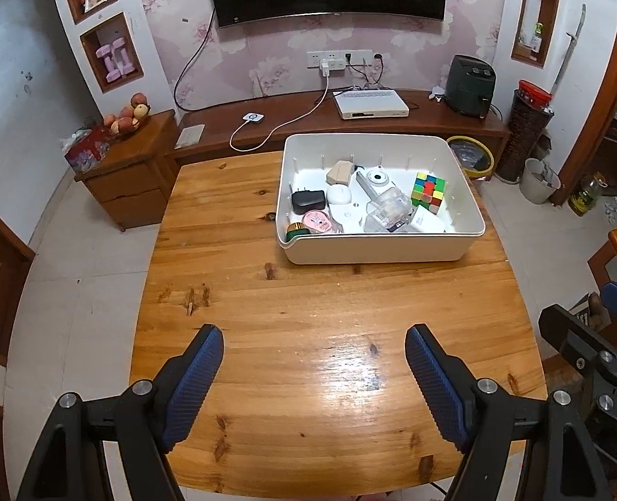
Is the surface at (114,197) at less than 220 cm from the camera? yes
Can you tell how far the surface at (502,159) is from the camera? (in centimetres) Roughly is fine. 132 cm
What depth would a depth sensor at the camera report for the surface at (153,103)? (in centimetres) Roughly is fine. 118 cm
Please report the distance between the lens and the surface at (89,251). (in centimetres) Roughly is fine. 133 cm
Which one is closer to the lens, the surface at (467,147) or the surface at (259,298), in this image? the surface at (259,298)
